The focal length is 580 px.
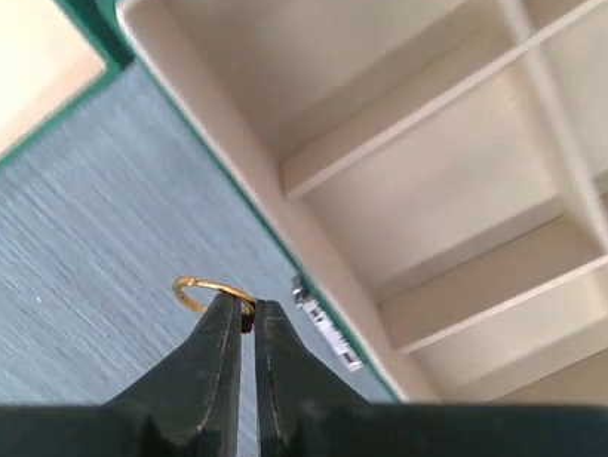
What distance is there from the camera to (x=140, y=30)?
0.132m

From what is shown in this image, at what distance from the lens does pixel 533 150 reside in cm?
21.2

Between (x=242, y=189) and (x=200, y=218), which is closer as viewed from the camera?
(x=242, y=189)

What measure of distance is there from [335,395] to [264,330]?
1.28 inches

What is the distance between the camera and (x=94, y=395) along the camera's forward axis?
25.6 centimetres

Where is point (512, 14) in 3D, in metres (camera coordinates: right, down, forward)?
(0.056, -0.058, 0.162)

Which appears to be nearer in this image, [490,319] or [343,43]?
[343,43]

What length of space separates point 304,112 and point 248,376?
12.5 cm

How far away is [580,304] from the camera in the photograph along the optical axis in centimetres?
24.4

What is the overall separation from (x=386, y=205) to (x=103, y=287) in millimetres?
117

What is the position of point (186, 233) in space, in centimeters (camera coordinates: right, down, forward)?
(-4.6, 0.2, 22.3)

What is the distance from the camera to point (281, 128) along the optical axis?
0.660ft

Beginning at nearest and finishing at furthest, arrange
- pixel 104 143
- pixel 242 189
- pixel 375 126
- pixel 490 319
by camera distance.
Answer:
pixel 242 189, pixel 375 126, pixel 104 143, pixel 490 319

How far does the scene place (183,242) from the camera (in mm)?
224

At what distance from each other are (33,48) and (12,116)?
0.025 metres

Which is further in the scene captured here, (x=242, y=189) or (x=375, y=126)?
(x=375, y=126)

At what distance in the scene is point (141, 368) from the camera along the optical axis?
0.251 meters

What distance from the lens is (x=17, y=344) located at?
0.789 feet

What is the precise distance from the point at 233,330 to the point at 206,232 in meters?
0.113

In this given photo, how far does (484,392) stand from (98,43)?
212mm

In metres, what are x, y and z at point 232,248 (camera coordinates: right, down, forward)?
(-0.029, 0.008, 0.227)

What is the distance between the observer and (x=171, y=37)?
0.529ft

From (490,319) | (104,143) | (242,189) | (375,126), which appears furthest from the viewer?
(490,319)
